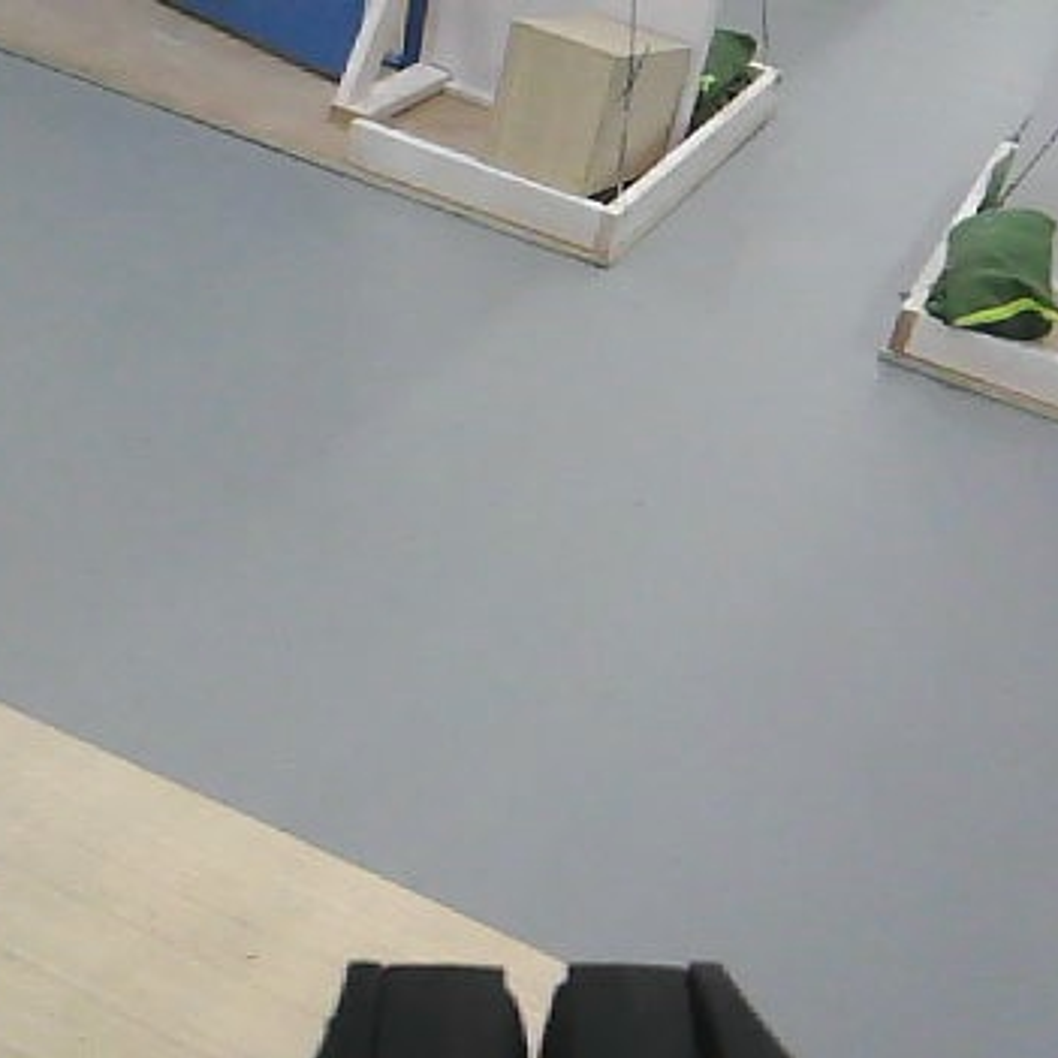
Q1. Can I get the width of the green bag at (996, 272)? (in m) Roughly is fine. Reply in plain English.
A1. The true width of the green bag at (996, 272) is 0.18 m.

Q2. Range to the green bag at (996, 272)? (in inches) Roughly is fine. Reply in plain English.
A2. The green bag at (996, 272) appears at a camera distance of 98 in.

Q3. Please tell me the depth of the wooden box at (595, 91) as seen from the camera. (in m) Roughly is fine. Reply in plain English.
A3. The wooden box at (595, 91) appears at a camera distance of 2.56 m.

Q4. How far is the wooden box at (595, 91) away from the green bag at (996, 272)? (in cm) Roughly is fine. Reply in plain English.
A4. The vector from the wooden box at (595, 91) to the green bag at (996, 272) has a length of 74 cm.

